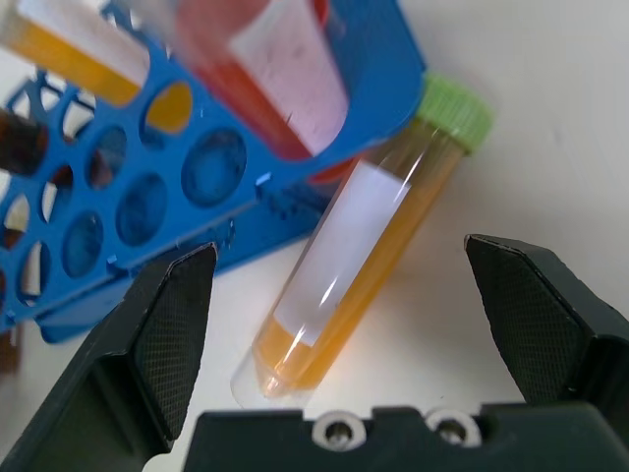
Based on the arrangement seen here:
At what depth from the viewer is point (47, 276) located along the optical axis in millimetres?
168

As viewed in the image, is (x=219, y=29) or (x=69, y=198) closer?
(x=219, y=29)

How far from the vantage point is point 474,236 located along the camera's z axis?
105mm

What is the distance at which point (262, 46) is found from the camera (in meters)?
0.077

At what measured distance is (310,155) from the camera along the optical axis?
107mm

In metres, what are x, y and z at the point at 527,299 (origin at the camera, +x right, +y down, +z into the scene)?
(0.043, 0.012, 0.078)

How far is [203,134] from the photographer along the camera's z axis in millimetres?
126

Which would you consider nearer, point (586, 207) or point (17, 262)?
point (586, 207)

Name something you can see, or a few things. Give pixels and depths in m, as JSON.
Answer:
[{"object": "yellow tube", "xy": [358, 261], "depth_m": 0.124}]

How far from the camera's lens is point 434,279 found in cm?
14.1

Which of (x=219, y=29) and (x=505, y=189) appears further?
(x=505, y=189)

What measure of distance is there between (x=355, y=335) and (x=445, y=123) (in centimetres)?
8.4

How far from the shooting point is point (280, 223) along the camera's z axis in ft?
0.563

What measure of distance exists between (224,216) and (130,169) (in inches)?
1.94

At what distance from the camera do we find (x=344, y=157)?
0.107 metres

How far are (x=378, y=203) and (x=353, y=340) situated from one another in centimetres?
6.0

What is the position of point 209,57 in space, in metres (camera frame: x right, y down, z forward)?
(-0.019, -0.034, 0.075)

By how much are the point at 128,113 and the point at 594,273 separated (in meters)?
0.168
